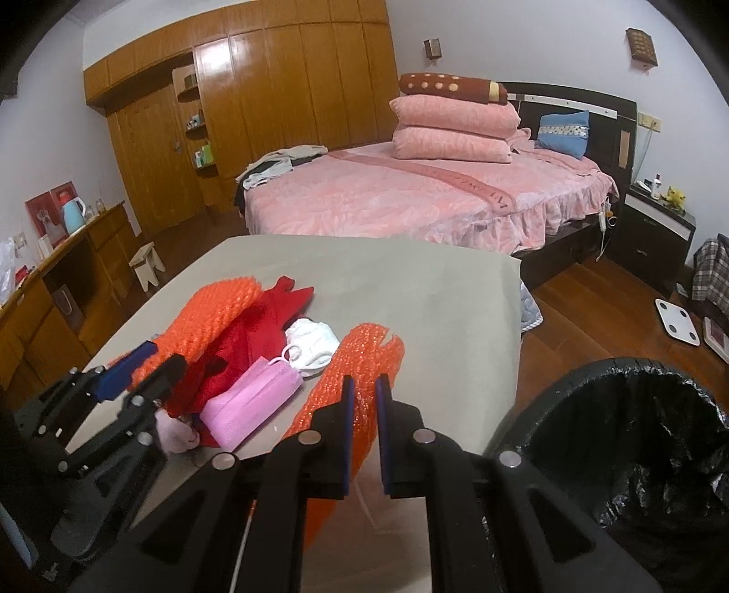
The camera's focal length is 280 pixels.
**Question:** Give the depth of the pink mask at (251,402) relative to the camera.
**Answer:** about 19.5 centimetres

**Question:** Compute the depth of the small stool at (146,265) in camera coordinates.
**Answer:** about 154.3 centimetres

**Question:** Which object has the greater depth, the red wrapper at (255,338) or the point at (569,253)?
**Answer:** the point at (569,253)

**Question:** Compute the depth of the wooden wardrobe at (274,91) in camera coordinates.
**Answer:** about 219.3 centimetres

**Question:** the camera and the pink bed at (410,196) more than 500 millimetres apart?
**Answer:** yep

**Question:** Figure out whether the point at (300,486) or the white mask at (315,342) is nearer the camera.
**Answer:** the point at (300,486)

